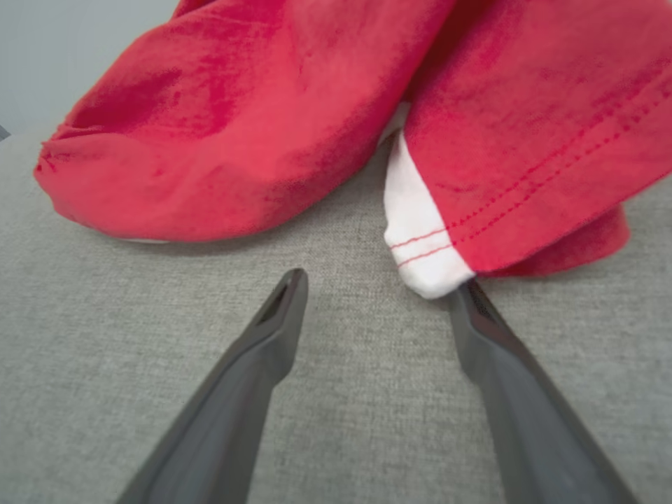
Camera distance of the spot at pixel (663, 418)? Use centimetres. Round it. 7 centimetres
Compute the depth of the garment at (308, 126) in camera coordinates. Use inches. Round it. 4 inches
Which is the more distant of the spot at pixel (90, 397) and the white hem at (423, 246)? The spot at pixel (90, 397)
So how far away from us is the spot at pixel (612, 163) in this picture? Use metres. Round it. 0.07 metres
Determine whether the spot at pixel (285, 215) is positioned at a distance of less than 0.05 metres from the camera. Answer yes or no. No
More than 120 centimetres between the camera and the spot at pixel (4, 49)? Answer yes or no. No
